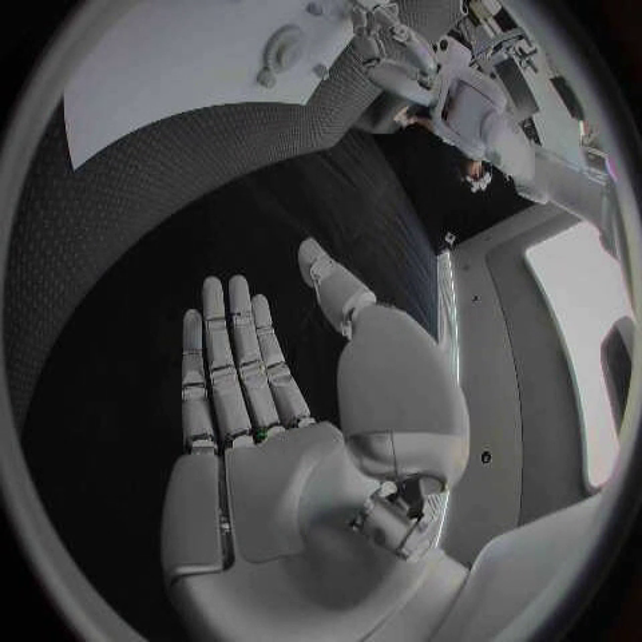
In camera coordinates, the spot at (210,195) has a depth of 11.1 inches.
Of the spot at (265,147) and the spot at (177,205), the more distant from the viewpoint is the spot at (265,147).
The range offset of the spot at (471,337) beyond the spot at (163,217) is 56.3 inches.
